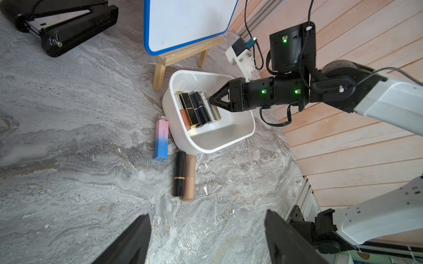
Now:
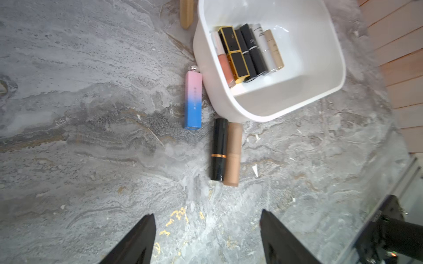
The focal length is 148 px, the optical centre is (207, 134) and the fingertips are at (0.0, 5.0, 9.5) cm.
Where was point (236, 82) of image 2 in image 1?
[191, 127]
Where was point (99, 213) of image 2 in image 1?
[79, 230]
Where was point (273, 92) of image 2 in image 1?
[215, 134]
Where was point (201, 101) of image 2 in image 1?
[167, 139]
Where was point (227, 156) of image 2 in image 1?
[186, 178]
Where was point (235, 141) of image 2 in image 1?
[191, 168]
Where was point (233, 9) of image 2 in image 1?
[189, 82]
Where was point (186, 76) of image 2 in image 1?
[157, 122]
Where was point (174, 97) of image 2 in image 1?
[147, 136]
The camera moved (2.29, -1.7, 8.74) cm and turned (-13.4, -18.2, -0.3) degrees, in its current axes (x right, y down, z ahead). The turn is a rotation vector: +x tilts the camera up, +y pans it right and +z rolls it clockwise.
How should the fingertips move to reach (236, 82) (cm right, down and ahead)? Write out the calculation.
Same point in image 1: (191, 127)
Lens distortion: small
With the camera's turn undone = (191, 127) rotated by (13.4, 18.2, 0.3) degrees = (239, 91)
Disparity in y = 91 - 82 = 9 px, too small to triangulate
Depth by eye: about 22.2 cm
Right of the camera: about 4.3 cm
Down from the camera: about -7.4 cm
Offset = (right, down, depth) - fingertips = (4.3, -7.4, 22.2) - (0.0, 5.0, 9.5) = (4.3, -12.4, 12.7) cm
Between the fingers? no
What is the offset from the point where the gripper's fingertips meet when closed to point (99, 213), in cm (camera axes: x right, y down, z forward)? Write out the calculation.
Same point in image 1: (79, 230)
Lens distortion: small
With the camera's turn undone = (79, 230) rotated by (13.4, 18.2, 0.3) degrees = (153, 175)
Disparity in x = 153 - 99 = 54 px
Pixels from centre = 153 - 207 = -54 px
Depth = (focal length * move right - pixels from centre * move ahead) / disparity = (148 * 2.29 - (-54) * 8.74) / 54 = (338.92 - (-471.96)) / 54 = 810.88 / 54 = 15.0 cm
Right of the camera: about -11.0 cm
Down from the camera: about 7.4 cm
Offset = (right, down, depth) - fingertips = (-11.0, 7.4, 15.0) - (0.0, 5.0, 9.5) = (-11.0, 2.4, 5.5) cm
Between the fingers? no
